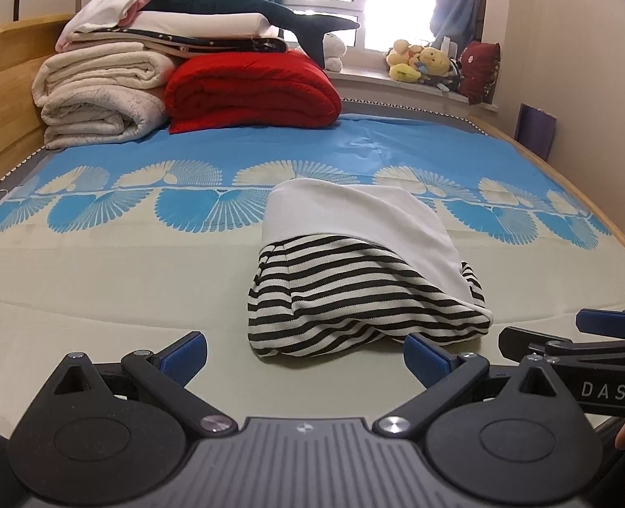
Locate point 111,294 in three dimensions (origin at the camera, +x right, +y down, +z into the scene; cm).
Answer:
(-27.6, 5.5, 34.7)

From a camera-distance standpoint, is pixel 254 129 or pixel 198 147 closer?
pixel 198 147

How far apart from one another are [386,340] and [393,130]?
89.2cm

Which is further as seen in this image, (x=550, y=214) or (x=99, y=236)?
(x=550, y=214)

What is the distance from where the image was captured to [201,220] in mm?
496

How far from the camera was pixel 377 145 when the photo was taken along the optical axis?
0.868 meters

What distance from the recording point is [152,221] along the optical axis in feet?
1.589

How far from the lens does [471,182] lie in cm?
72.9

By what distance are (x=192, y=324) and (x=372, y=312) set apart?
20.6cm

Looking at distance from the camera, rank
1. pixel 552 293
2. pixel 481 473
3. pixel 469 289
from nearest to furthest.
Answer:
pixel 481 473 < pixel 469 289 < pixel 552 293

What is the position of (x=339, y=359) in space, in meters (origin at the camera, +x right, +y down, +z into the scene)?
(0.029, 0.112, 0.310)

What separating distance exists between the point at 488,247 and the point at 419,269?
0.856ft

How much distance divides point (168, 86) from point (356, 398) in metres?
0.975

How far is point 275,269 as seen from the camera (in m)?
0.324

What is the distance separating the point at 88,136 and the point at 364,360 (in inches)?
44.16

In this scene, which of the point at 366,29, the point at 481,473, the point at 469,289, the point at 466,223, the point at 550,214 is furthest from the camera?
the point at 366,29

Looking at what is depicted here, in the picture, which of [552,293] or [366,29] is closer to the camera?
[552,293]

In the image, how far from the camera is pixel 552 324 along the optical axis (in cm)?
35.3

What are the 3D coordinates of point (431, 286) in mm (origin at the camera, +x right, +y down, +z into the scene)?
(129, 35, 311)

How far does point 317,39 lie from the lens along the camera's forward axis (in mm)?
909

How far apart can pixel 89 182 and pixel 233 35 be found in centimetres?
64.5

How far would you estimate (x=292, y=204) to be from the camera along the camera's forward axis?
0.387 m

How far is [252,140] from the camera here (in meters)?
0.820
